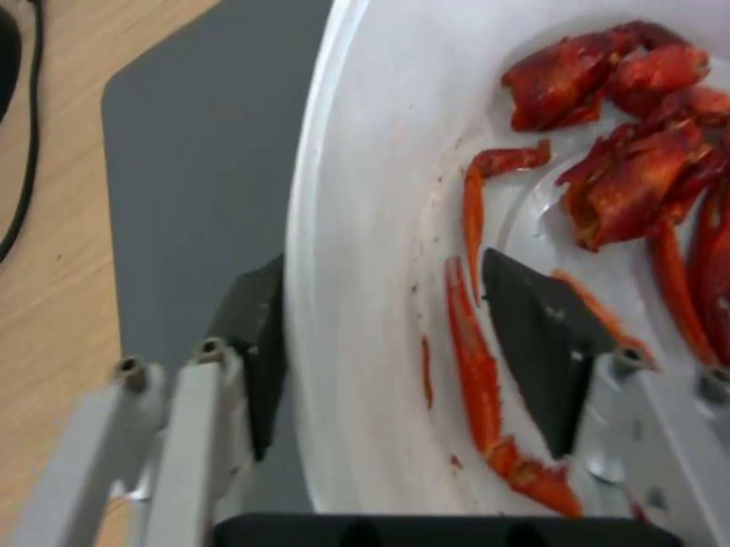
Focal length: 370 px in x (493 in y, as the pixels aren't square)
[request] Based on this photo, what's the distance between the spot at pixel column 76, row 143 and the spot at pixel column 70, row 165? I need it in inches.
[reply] around 0.5 in
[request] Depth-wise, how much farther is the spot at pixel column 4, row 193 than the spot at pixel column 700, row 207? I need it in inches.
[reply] around 5.4 in
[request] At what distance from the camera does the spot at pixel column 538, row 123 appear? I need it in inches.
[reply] around 6.1 in
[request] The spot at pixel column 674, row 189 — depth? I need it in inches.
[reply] around 5.4 in
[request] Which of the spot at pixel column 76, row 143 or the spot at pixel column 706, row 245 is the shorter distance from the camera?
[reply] the spot at pixel column 706, row 245
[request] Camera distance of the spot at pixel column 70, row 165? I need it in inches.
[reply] around 10.5 in
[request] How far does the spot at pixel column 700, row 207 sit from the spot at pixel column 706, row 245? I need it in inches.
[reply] around 0.5 in
